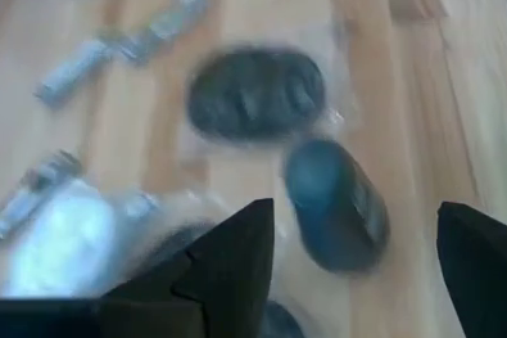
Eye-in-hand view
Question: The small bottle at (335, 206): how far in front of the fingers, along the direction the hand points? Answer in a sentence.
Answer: For the fingertips to be even with the small bottle at (335, 206), the arm must advance 35 mm.

